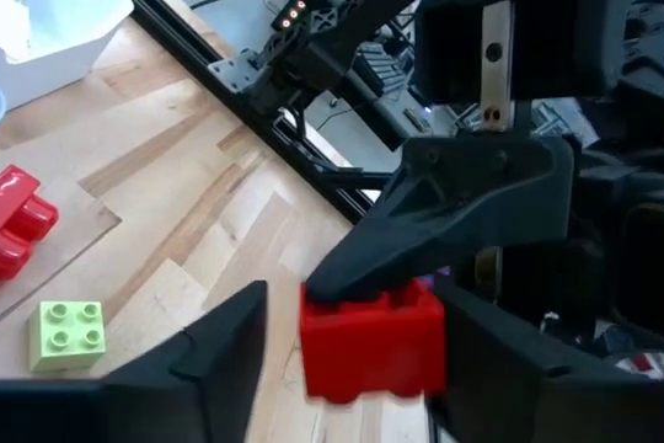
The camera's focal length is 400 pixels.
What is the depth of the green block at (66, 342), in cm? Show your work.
Actual size ~ 3.6 cm
Opposite edges: (66, 301), (67, 368)
Size in pixels = sqrt((67 - 66)**2 + (368 - 301)**2) = 67 px
Distance = focal length * actual size / size in pixels = 400 * 3.6 / 67 = 21.5 cm
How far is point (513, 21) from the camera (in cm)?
12.4
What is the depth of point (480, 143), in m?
0.125
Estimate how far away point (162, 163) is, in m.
0.381
